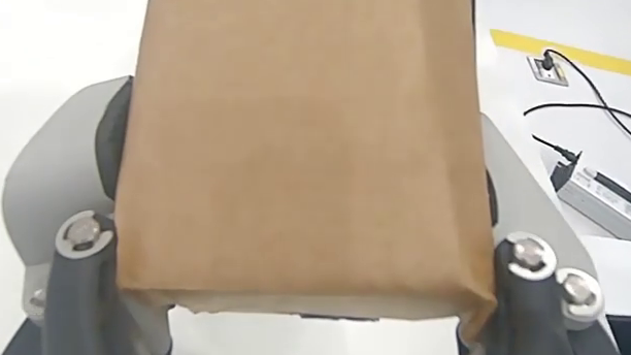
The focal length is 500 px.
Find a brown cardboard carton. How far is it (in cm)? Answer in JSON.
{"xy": [302, 162], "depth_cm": 8.8}
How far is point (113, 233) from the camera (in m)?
0.086
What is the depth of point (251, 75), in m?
0.094
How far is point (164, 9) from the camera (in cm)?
10.3
